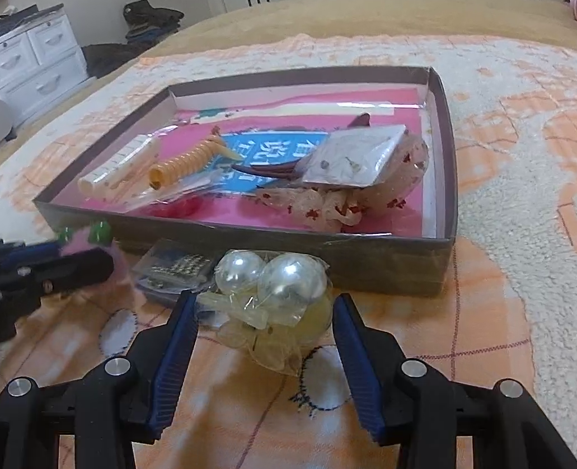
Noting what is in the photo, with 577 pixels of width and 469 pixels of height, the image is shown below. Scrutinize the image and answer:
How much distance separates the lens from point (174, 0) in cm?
235.7

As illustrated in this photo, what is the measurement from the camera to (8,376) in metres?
0.15

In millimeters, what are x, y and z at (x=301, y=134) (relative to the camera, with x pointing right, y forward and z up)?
(11, 282, 84)

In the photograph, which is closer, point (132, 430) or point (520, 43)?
point (132, 430)

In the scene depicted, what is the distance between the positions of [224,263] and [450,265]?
11.4 centimetres

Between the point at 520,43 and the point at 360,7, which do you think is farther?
the point at 360,7

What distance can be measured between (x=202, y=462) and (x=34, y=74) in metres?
1.69

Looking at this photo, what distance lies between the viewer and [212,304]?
11.8cm

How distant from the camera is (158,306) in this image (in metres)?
0.18

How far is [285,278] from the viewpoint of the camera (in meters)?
0.11

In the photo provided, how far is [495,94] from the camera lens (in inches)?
11.03

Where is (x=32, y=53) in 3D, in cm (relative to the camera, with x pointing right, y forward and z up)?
(-114.2, 106.1, 80.5)

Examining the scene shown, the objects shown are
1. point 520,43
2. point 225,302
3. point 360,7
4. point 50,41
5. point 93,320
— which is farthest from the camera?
point 50,41

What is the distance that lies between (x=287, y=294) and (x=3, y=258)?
16.7cm

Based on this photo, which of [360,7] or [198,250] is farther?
[360,7]

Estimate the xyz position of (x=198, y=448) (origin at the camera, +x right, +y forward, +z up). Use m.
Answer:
(-0.034, 0.114, -0.086)

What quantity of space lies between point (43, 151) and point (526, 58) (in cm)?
74.6

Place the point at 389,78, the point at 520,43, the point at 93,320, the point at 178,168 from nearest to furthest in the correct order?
the point at 93,320, the point at 178,168, the point at 389,78, the point at 520,43

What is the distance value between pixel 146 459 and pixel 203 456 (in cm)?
2.6

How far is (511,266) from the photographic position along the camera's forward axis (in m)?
0.15

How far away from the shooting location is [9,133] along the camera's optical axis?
1031 millimetres

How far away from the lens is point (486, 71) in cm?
32.6

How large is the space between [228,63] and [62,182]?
0.37 metres
